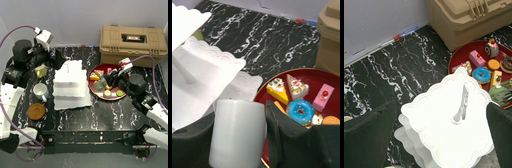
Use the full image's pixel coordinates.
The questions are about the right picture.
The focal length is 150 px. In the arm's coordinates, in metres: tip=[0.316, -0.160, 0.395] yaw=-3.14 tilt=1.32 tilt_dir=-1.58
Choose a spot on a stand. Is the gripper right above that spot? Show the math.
Stand: at (451, 133)
Where the gripper would land: (437, 126)
Offset right in the image ≈ 0.025 m
Offset up in the image ≈ -0.011 m
Image right, in the arm's axes = (cos(yaw), sin(yaw)) = (cos(-3.14), sin(-3.14)) = (-1.000, -0.002)
Image up, in the arm's axes = (-sin(yaw), cos(yaw)) = (0.002, -1.000)
Move = offset right × image right + offset up × image up = 0.025 × (-1.000, -0.002) + (-0.011) × (0.002, -1.000) = (-0.025, 0.011) m
Target = tip + move = (0.316, -0.160) + (-0.025, 0.011) = (0.291, -0.149) m
Distance to move = √((-0.025)² + 0.011²) = 0.027 m
Lined up (within 0.02 m)? 0.027 ≥ 0.02, so no
